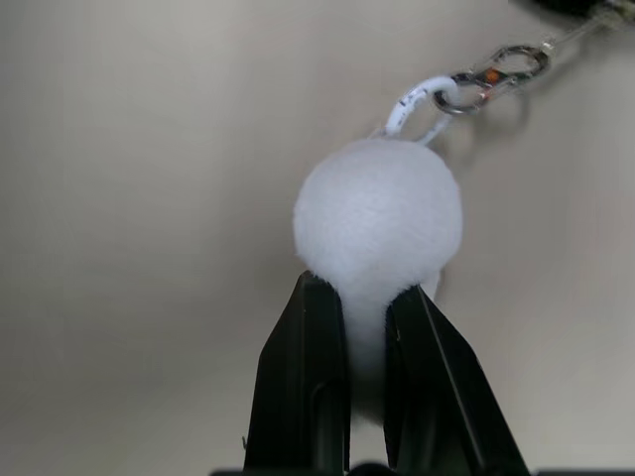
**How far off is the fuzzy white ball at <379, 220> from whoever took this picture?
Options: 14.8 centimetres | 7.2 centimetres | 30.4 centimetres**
7.2 centimetres

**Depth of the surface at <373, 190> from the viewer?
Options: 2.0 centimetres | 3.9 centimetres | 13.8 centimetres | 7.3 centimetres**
7.3 centimetres

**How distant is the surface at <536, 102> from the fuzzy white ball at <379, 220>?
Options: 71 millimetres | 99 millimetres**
71 millimetres

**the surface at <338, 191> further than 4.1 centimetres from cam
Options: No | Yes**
Yes

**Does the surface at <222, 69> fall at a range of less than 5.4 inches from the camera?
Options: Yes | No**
Yes

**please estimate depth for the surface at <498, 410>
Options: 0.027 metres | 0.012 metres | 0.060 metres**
0.060 metres

